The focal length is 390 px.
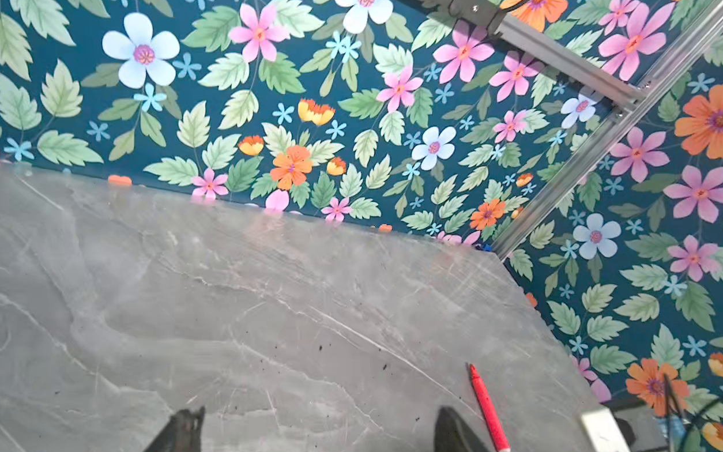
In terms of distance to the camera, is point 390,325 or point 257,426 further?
point 390,325

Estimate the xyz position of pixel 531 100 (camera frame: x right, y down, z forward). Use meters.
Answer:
(0.301, -0.213, 0.722)

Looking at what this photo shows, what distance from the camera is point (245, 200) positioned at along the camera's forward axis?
2.101 ft

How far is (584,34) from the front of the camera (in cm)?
65.7

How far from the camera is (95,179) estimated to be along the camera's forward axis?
1.652 ft

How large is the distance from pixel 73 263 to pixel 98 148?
0.548 feet

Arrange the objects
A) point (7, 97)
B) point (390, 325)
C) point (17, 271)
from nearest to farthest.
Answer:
1. point (17, 271)
2. point (7, 97)
3. point (390, 325)

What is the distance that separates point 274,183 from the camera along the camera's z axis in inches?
25.15

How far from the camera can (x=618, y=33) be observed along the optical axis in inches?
26.75

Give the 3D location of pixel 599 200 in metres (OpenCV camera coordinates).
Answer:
(0.489, -0.051, 0.856)

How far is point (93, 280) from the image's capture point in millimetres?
411

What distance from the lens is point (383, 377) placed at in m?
0.53

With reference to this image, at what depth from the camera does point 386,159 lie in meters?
0.69

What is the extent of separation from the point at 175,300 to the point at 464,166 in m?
0.57

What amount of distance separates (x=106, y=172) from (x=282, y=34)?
0.31m

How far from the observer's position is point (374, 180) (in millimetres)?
713

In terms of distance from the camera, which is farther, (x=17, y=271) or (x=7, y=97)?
(x=7, y=97)

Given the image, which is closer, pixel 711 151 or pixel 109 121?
pixel 109 121

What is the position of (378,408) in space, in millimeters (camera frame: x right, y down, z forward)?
(18, 212, 497)

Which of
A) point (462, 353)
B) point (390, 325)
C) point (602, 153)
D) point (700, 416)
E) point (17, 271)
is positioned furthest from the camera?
point (602, 153)

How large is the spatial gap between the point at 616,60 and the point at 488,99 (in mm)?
243

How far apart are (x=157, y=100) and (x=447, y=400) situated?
553mm

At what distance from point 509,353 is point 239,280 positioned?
488 millimetres
